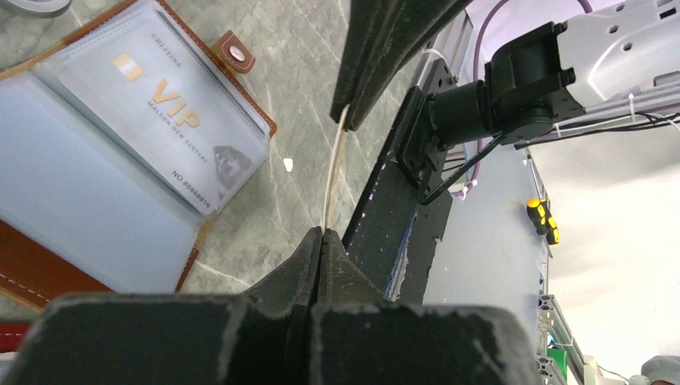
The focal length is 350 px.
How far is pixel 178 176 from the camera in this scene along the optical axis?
0.17 m

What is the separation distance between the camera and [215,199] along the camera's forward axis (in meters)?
0.18

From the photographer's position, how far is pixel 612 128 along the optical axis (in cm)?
58.7

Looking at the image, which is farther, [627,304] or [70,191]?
[627,304]

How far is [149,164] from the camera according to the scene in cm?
16.1

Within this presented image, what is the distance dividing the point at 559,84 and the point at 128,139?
31.3cm

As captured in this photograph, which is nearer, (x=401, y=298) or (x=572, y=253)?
(x=401, y=298)

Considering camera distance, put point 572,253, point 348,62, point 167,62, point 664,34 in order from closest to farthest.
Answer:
point 348,62 → point 167,62 → point 664,34 → point 572,253

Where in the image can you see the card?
(334, 168)

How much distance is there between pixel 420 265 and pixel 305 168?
165 mm

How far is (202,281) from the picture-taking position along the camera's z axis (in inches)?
7.31

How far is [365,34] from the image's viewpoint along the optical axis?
0.338 ft

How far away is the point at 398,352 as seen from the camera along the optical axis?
3.1cm

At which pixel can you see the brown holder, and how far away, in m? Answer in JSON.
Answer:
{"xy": [232, 56], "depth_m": 0.186}

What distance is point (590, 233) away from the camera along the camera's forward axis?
3.294ft

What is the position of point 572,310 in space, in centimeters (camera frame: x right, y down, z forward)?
(86.6, 43.0, 126.9)

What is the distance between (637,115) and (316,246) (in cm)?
68.3

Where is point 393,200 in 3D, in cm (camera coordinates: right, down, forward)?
(5.1, 0.5, 32.9)

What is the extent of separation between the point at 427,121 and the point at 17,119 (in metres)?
0.34
